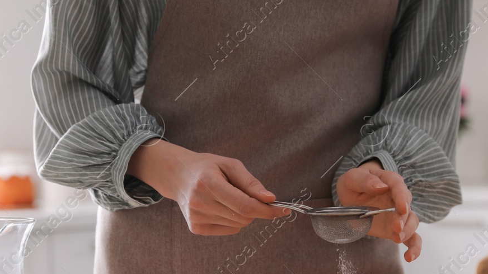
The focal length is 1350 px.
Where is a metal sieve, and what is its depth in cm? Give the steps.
Pixel: (338, 220)
Opposite edges: (268, 203), (392, 211)
Size in pixels = √((392 − 268)² + (211 − 203)²) = 124 px
True size ≈ 13.9 cm
Distance from the camera = focal length × true size ÷ size in pixels = 1350 × 13.9 ÷ 124 = 151.3 cm
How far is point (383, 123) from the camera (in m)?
1.729
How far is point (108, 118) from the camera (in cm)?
159.9
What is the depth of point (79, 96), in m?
1.631
